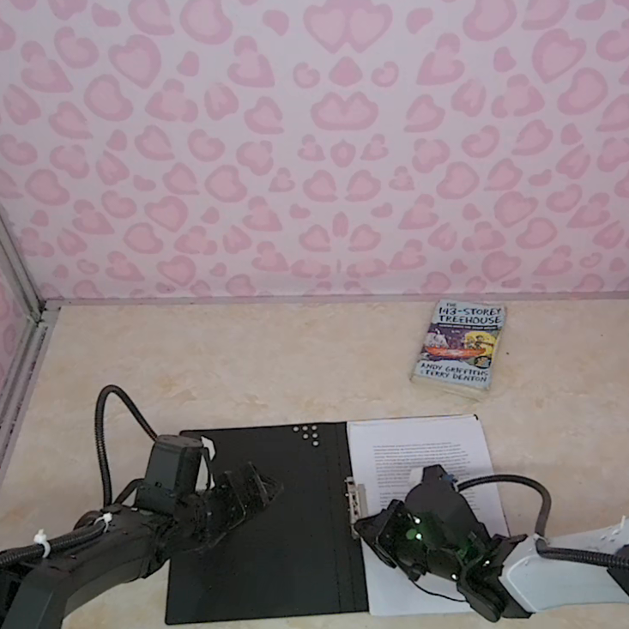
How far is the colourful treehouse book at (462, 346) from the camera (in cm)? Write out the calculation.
True span ≈ 13.9 cm
Edges: (422, 337), (501, 355)
Span in the image = √((501 - 422)² + (355 - 337)²) = 81 px
Focal length ≈ 640 px
Depth = focal length × true span / span in the image = 640 × 13.9 / 81 = 109.8 cm
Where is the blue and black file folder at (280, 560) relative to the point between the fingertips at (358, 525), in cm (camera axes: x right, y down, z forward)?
-11.1, 4.7, -1.1
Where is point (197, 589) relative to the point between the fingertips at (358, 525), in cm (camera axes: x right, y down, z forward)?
-22.4, 8.0, -2.9
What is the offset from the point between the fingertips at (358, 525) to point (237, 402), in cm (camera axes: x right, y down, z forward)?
-19.2, -16.2, 17.5
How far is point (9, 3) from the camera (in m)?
0.862
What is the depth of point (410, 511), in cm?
72.7
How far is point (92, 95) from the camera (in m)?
0.957
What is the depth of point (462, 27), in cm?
89.6
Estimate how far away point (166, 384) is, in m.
1.113
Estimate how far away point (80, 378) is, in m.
1.121
